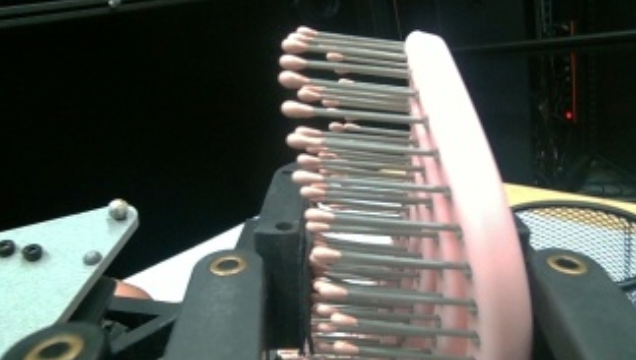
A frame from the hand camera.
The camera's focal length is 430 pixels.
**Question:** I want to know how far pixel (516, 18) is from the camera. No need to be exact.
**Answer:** 1.36m from the camera.

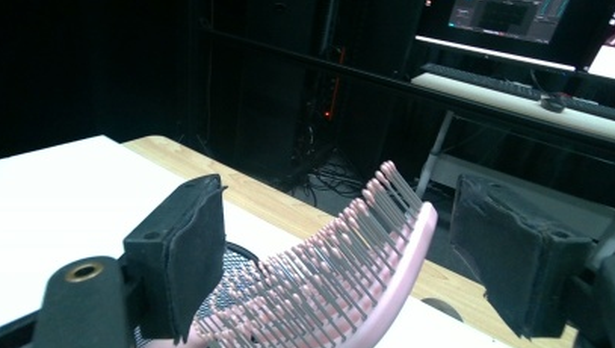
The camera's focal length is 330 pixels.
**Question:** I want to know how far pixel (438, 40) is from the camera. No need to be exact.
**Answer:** 1.34m from the camera.

